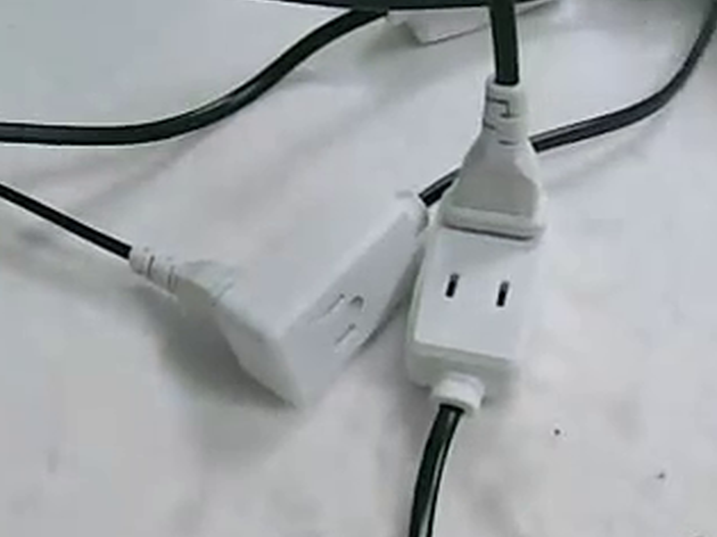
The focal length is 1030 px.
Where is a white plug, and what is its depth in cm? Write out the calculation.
Pixel: (294, 315)
Opposite edges: (279, 243), (318, 398)
Span in pixels = √((318 − 279)² + (398 − 243)²) = 160 px
True span ≈ 3.8 cm
Depth = focal length × true span ÷ span in pixels = 1030 × 3.8 ÷ 160 = 24.5 cm
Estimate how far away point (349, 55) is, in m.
0.302
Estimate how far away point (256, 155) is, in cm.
28.7
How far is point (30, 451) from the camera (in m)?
0.247
